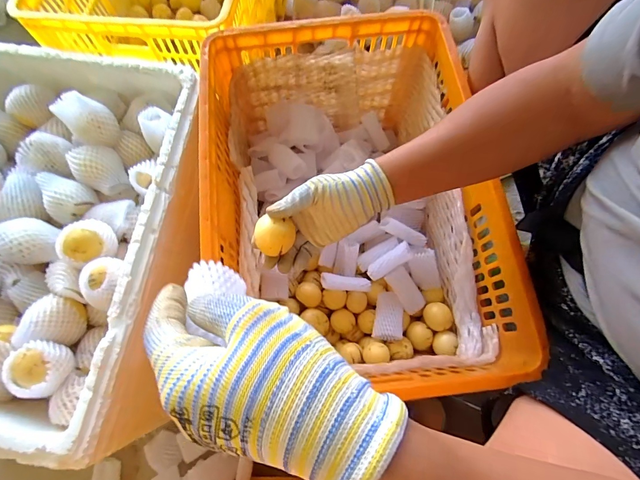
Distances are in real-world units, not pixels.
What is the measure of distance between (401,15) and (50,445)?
798 millimetres

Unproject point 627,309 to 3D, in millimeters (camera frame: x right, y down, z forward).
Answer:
(251, 57, 274)

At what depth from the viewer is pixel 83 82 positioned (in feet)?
1.94

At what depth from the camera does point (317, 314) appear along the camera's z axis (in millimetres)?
633

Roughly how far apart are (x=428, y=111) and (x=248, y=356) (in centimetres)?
57.3

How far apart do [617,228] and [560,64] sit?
16.8 centimetres

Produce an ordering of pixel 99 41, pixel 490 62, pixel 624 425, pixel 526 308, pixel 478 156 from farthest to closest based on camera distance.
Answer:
pixel 99 41, pixel 490 62, pixel 526 308, pixel 478 156, pixel 624 425

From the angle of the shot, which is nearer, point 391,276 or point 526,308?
point 526,308

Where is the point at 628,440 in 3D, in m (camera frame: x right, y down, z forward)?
(0.241, 0.157, 0.260)

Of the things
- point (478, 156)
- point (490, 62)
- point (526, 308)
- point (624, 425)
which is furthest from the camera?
point (490, 62)

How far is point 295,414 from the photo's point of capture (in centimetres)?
13.3

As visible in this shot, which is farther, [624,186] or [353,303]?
[353,303]

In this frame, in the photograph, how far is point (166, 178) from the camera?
1.569ft

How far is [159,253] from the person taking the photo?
0.49 meters

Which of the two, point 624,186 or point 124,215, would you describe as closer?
point 624,186

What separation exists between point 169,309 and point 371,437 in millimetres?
130

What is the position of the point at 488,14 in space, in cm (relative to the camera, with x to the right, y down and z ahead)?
(23.5, -31.4, 46.5)

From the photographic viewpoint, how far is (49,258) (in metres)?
0.49

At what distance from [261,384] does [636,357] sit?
319 millimetres

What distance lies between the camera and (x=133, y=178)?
0.50m

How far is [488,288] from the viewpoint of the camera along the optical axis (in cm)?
50.5

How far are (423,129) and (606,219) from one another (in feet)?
1.20

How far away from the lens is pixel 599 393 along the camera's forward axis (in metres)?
0.30
